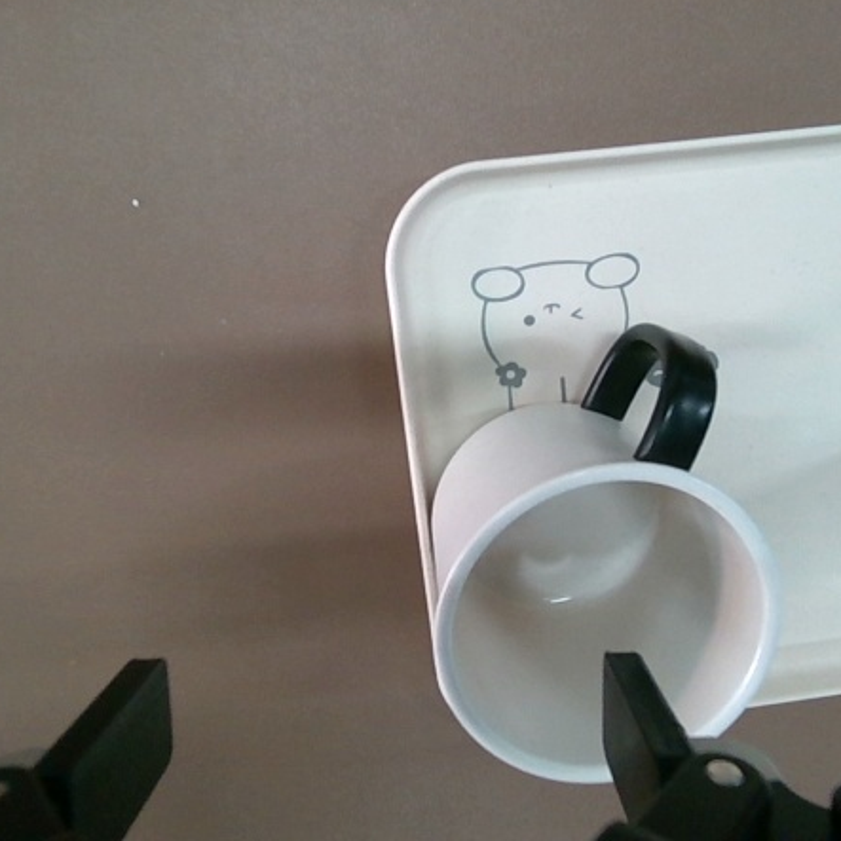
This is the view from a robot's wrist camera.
[INFO] TCP correction for the tray at (811,234) (m; use signs: + is right and up): 0.143, 0.110
[INFO] pixel of the cup: (600,595)
